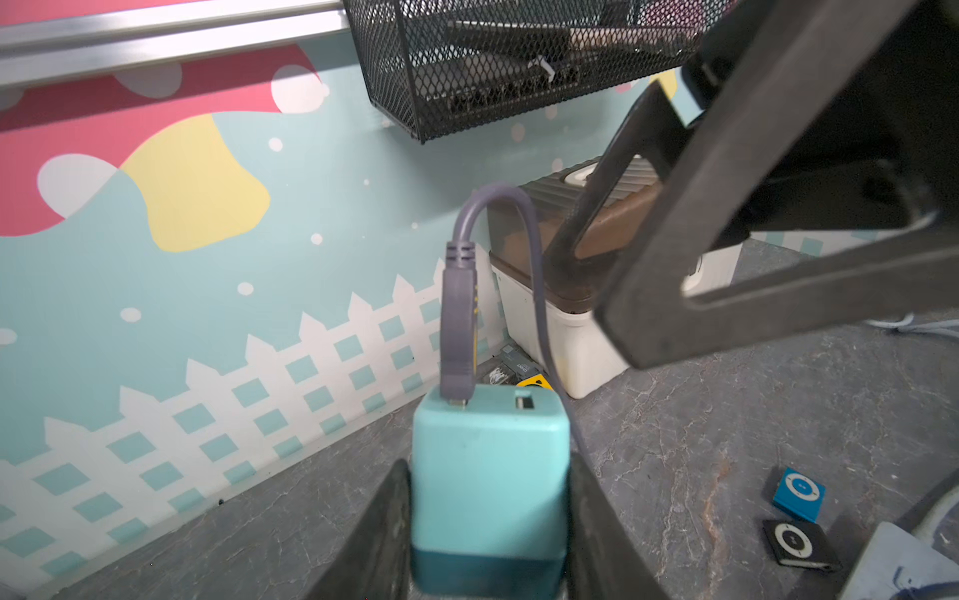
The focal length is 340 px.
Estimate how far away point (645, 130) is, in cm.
13.0
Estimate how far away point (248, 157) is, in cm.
32.7
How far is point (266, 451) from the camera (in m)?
0.445
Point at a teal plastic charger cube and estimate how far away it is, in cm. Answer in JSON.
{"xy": [491, 448], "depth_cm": 8.1}
